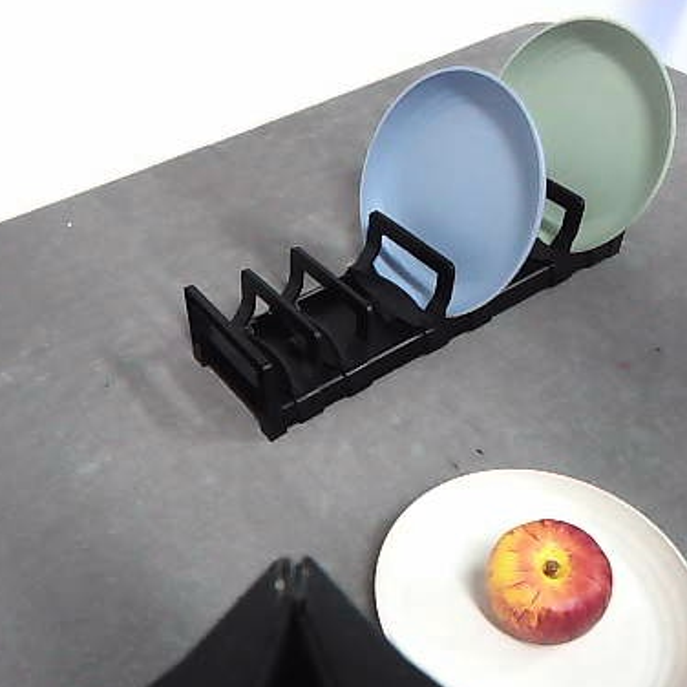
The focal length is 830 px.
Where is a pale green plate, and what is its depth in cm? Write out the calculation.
Position in the image: (594, 88)
Edges: (563, 23), (642, 210)
Span in pixels = sqrt((642 - 563)**2 + (210 - 23)**2) = 203 px
Actual span ~ 18.0 cm
Distance = focal length * actual span / span in pixels = 830 * 18.0 / 203 = 73.6 cm
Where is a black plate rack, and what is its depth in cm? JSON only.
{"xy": [322, 342], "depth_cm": 63.9}
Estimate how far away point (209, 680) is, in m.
0.091
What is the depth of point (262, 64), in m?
0.930
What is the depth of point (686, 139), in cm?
91.2
